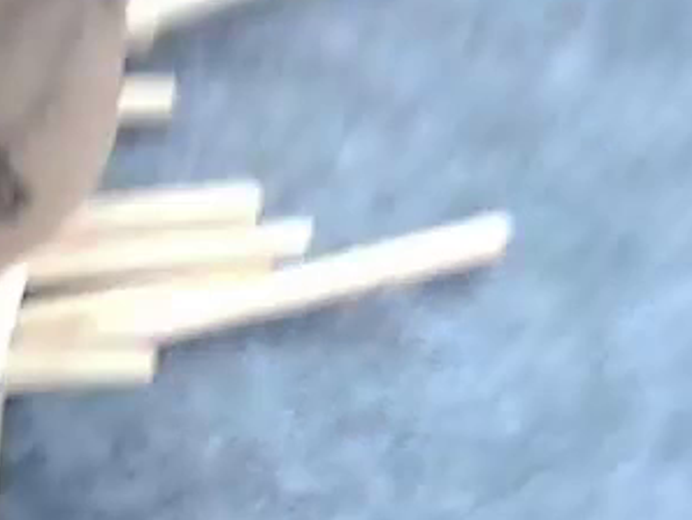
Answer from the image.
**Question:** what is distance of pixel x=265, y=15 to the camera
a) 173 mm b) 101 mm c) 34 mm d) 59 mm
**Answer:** a) 173 mm

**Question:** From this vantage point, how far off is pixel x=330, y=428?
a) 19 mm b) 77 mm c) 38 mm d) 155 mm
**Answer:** d) 155 mm

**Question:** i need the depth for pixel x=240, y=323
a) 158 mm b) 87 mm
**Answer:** a) 158 mm

